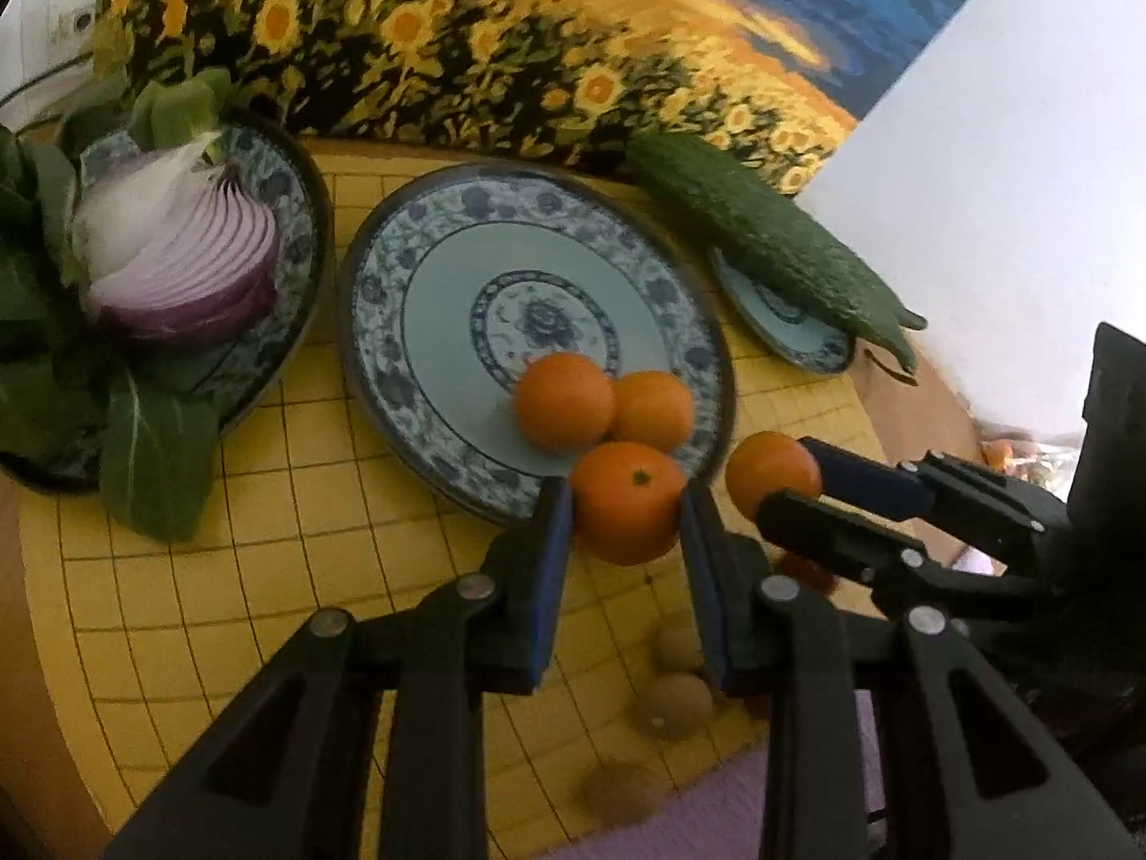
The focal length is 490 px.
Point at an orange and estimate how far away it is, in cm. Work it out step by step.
Position in the image: (625, 484)
Opposite edges: (615, 563), (633, 441)
Size in the image = sqrt((633 - 615)^2 + (563 - 441)^2) = 123 px
Physical size ≈ 3.2 cm
Distance = focal length * physical size / size in the image = 490 * 3.2 / 123 = 12.7 cm
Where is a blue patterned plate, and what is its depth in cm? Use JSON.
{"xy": [478, 270], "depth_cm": 19.9}
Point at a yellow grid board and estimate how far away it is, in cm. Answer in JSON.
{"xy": [327, 484], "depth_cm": 13.3}
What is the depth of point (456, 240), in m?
0.198
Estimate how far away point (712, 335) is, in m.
0.241
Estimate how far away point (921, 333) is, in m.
0.457
